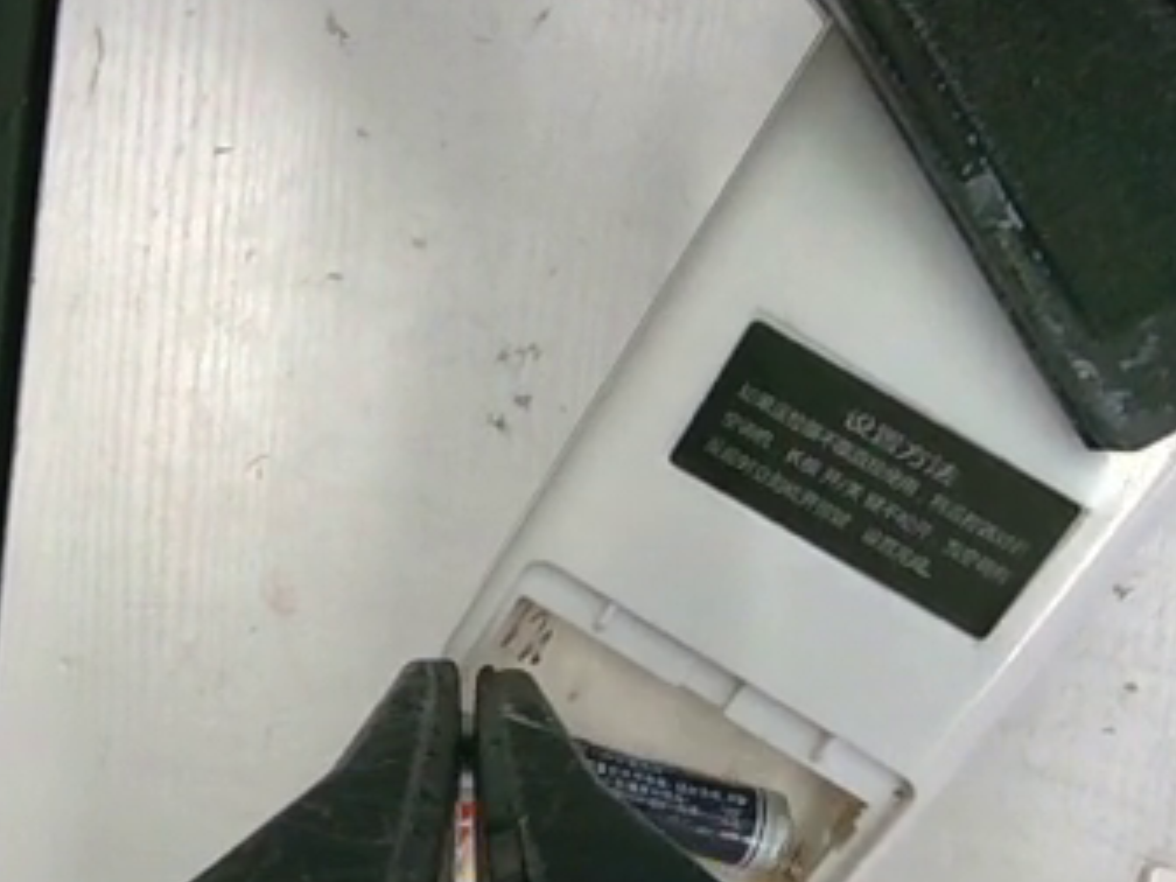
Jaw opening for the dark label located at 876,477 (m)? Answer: about 0.016 m
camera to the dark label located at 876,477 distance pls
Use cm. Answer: about 13.1 cm
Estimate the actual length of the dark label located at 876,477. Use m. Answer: about 0.036 m
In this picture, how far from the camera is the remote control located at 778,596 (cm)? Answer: about 13.5 cm
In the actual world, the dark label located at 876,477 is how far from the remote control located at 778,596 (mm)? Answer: about 15 mm
